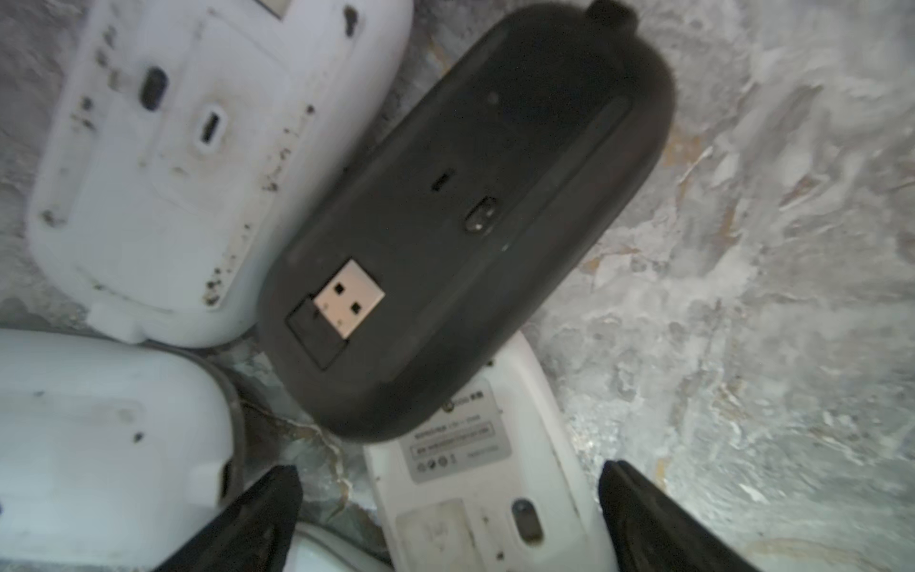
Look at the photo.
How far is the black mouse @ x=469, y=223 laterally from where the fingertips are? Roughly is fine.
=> 4 mm to the right
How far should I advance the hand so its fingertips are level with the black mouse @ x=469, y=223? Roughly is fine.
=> 8 mm
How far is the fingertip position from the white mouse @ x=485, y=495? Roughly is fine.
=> 18 mm
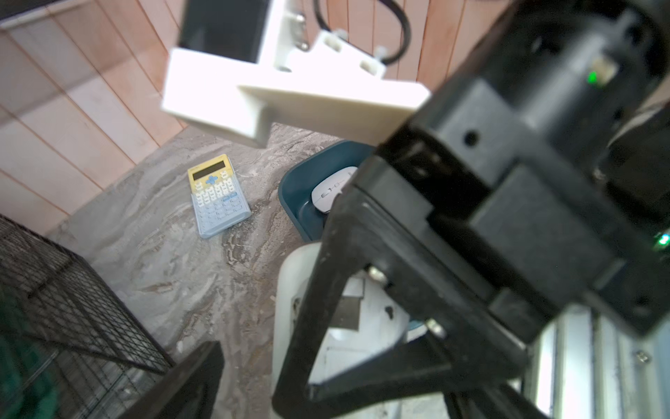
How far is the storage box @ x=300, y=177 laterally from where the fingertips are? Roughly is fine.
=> 42 mm to the left
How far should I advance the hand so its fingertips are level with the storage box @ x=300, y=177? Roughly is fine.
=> 270 mm
